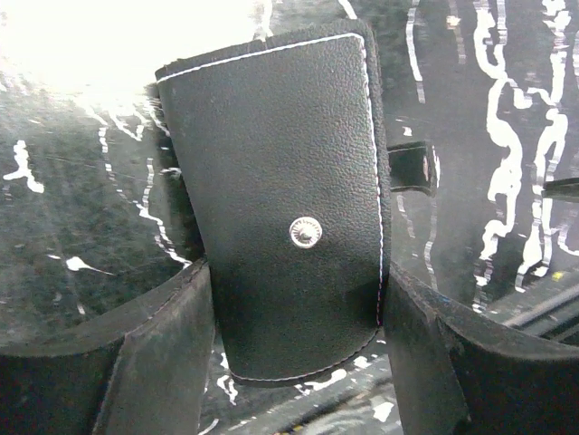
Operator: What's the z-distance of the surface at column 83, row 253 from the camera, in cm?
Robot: ~13.8 cm.
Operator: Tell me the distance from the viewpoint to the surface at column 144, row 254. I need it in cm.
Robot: ~14.6 cm.
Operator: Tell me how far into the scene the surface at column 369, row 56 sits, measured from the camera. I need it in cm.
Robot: ~9.7 cm.
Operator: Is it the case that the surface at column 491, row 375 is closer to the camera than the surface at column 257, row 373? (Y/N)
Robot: Y.
